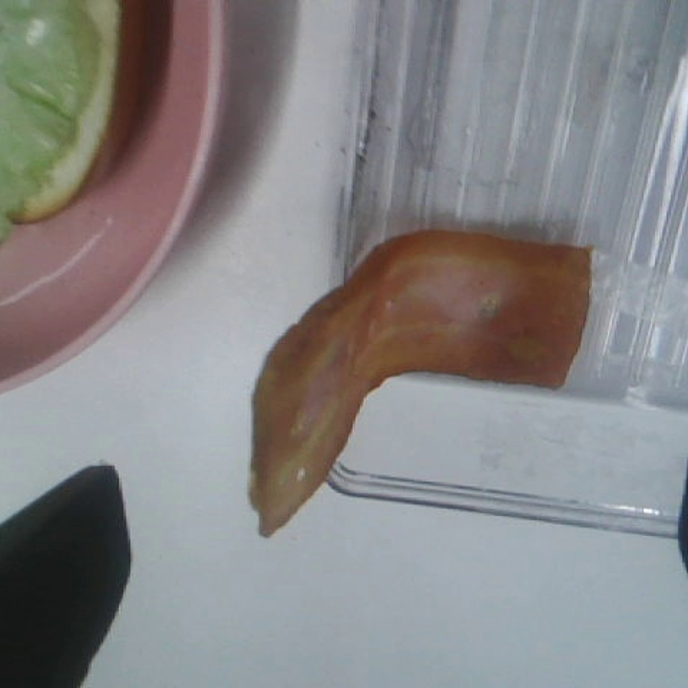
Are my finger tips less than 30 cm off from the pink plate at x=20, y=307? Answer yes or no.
Yes.
